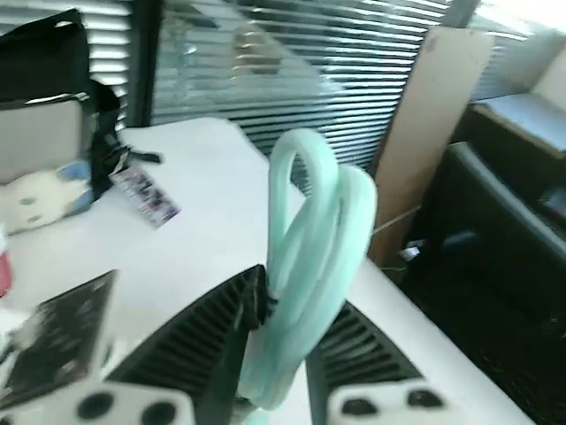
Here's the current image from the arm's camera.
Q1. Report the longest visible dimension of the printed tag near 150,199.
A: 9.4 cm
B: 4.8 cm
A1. A: 9.4 cm

